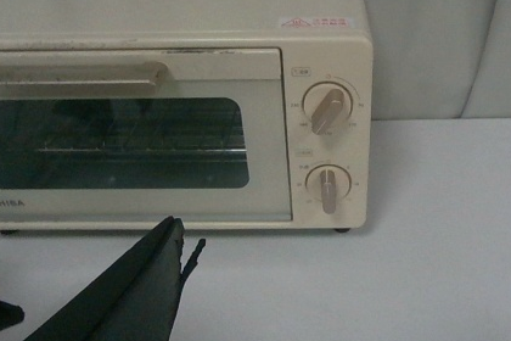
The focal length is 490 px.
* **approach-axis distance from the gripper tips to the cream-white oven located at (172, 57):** 24 cm.
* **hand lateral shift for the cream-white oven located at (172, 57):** Left: 11 cm.
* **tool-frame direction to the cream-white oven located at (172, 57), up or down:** Down.
